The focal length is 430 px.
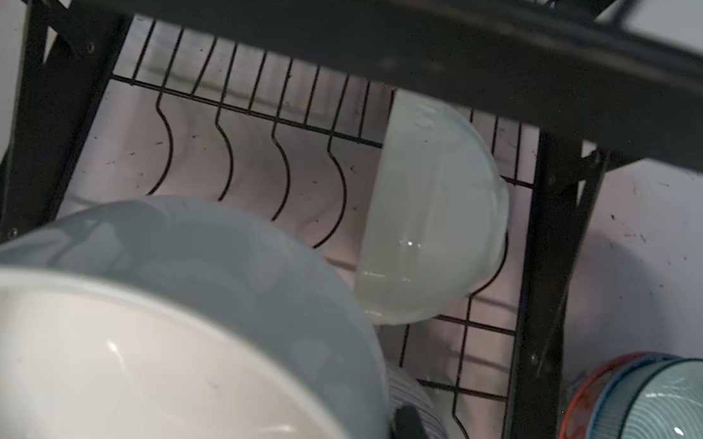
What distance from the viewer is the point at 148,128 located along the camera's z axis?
28.5 cm

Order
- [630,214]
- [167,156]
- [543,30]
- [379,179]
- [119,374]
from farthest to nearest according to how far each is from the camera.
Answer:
[630,214], [167,156], [379,179], [119,374], [543,30]

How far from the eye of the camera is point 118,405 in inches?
4.66

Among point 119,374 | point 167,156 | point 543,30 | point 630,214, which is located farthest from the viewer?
point 630,214

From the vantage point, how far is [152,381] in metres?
0.116

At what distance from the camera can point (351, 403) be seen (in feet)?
0.241

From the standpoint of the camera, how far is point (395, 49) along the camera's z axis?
4.7 cm

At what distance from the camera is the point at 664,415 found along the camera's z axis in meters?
0.238

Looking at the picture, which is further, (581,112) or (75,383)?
(75,383)

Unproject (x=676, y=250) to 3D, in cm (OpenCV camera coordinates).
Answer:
(24.1, 2.1, 30.7)

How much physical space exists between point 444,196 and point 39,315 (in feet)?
0.436

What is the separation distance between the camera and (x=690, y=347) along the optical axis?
0.978ft

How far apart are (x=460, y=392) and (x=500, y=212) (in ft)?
0.438

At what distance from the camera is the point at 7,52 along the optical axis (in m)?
0.285

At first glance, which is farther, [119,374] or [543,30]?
[119,374]

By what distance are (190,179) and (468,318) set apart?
0.199 meters

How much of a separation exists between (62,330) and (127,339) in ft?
0.050

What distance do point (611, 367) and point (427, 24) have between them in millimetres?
248

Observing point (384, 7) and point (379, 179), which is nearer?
point (384, 7)

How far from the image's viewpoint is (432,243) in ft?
0.569

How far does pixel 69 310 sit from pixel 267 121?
0.198 metres

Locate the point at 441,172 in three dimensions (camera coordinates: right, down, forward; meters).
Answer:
(0.038, -0.018, 0.174)

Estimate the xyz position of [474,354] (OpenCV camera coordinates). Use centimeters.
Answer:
(8.1, 8.1, 28.2)
